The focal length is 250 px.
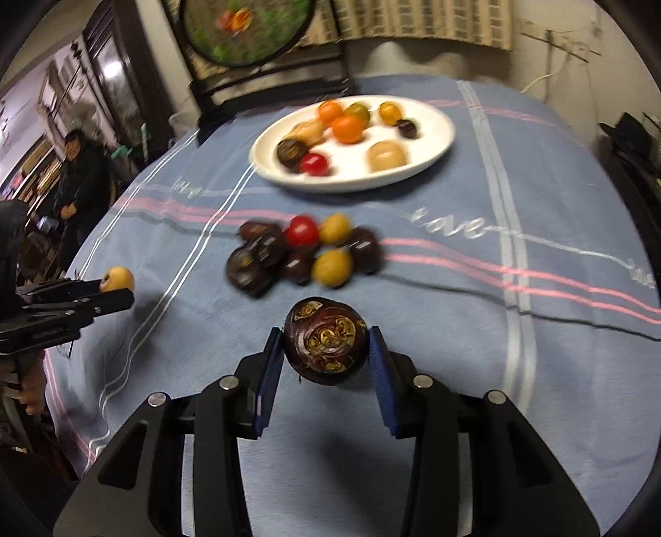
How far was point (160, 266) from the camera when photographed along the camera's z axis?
0.256 m

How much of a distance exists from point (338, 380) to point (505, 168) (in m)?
0.279

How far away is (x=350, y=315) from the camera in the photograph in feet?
0.382

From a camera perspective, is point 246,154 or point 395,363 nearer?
point 395,363

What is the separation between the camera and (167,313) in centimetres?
21.5

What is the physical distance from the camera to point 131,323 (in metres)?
0.214

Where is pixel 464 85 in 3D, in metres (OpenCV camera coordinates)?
(0.286, -0.386, 0.368)

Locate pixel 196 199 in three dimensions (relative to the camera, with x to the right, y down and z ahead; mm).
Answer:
(-189, -102, 322)

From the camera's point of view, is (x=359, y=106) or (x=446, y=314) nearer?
(x=446, y=314)

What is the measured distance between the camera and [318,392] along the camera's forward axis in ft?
0.487

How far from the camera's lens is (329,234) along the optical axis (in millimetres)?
209

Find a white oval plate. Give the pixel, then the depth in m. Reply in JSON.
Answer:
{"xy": [430, 157], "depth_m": 0.212}

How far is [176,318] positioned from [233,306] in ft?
0.218

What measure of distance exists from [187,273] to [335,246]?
16.0cm

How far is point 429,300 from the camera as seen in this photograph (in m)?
0.167

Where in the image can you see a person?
(81, 178)

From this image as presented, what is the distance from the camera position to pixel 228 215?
0.280 m

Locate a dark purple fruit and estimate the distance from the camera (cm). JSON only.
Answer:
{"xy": [325, 342], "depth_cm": 10.8}

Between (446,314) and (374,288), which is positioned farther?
(374,288)

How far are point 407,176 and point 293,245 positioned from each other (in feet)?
0.412
